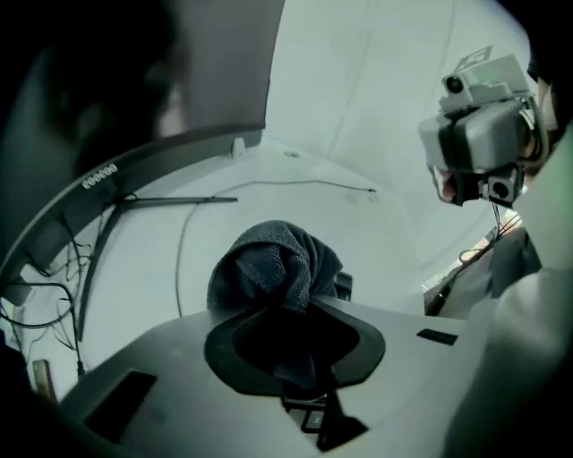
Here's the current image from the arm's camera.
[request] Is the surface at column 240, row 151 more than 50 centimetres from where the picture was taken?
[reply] No
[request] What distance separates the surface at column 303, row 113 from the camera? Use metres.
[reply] About 0.501 metres.
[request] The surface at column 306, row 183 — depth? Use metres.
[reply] Roughly 0.349 metres from the viewpoint.
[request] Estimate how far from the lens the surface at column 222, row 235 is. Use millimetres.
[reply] The surface at column 222, row 235 sits about 184 millimetres away.
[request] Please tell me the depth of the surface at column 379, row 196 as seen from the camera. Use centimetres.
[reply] It's 42.3 centimetres away.
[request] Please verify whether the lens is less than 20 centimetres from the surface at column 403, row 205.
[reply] No
